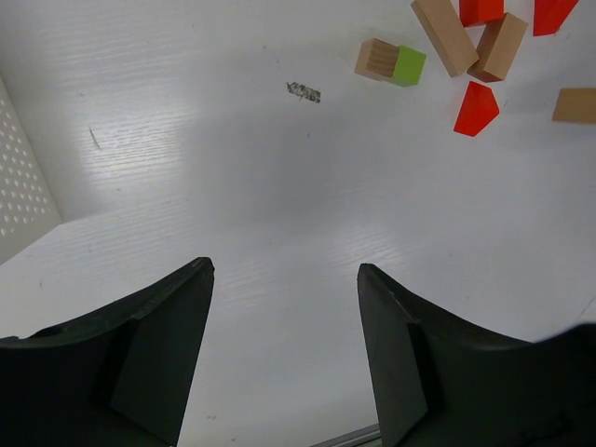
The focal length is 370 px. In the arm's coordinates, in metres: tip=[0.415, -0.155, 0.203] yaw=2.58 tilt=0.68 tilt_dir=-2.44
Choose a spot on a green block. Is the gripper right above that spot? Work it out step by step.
Green block: pixel (407, 66)
Spot straight below the gripper: (241, 196)
Offset right in the picture ≈ 0.136 m
Offset up in the picture ≈ 0.110 m
Picture right, in the arm's axes = (cos(yaw), sin(yaw)) = (cos(2.58), sin(2.58)) = (-0.846, 0.533)
Picture up, in the arm's axes = (-sin(yaw), cos(yaw)) = (-0.533, -0.846)
Move = offset right × picture right + offset up × picture up = 0.136 × (-0.846, 0.533) + 0.110 × (-0.533, -0.846) = (-0.174, -0.021) m
Goal = tip + move = (0.415, -0.155) + (-0.174, -0.021) = (0.241, -0.176) m
Distance to move = √((-0.174)² + (-0.021)²) = 0.175 m
Lined up (within 0.02 m)? 0.175 ≥ 0.02, so no
